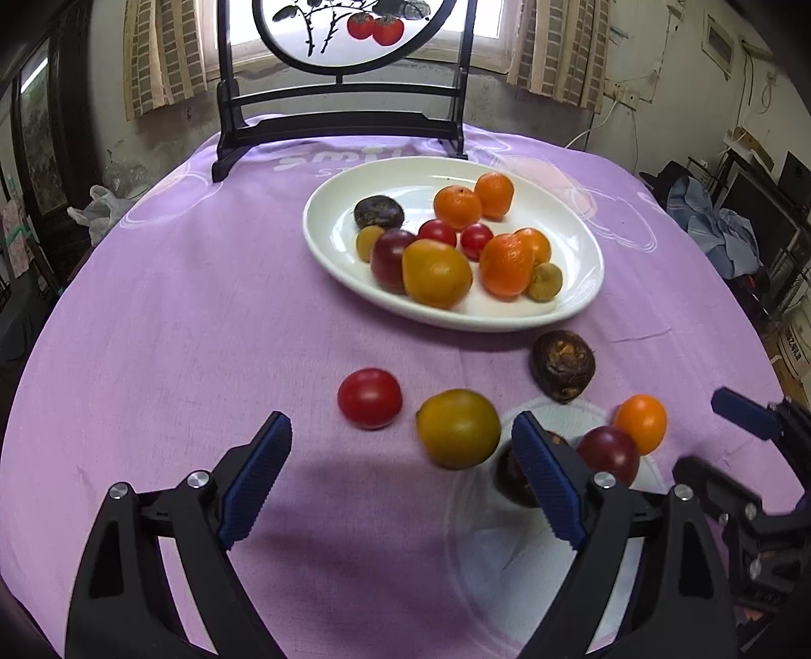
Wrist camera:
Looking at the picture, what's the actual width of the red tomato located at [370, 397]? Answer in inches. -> 1.2
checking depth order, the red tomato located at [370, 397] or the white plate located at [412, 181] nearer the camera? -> red tomato
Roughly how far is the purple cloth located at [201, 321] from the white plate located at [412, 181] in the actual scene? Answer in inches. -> 9.9
